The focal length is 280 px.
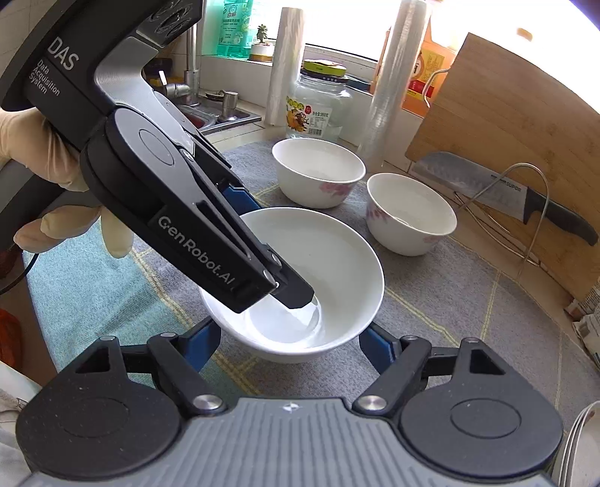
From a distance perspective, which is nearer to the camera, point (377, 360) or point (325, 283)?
point (377, 360)

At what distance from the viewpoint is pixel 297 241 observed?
0.185m

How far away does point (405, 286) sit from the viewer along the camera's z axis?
0.266 metres

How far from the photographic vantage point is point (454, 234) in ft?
1.137

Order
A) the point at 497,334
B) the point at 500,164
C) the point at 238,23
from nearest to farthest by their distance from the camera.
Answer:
the point at 497,334 → the point at 500,164 → the point at 238,23

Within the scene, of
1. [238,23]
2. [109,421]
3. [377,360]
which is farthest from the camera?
[238,23]

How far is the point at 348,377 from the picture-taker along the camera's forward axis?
0.194 m

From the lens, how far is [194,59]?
19.87 inches

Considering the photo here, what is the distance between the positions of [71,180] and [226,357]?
0.515ft

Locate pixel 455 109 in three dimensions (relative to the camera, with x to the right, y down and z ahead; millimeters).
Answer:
(236, -211, 308)

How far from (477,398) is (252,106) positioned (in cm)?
68.2

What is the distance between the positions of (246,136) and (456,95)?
356 mm

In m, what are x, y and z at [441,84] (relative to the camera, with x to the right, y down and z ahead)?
(0.243, -0.278, 0.338)

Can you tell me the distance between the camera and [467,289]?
0.277 meters

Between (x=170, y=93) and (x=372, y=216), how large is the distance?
54.8 centimetres

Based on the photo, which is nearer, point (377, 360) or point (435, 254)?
point (377, 360)

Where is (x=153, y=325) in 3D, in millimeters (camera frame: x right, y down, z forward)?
(-107, 54, 196)

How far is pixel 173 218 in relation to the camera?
0.248 ft

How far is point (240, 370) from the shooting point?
0.612ft

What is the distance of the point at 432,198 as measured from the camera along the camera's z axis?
1.004 feet

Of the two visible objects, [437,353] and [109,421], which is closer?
[109,421]

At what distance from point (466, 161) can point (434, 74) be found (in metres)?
0.152

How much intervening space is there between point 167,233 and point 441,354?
103 mm
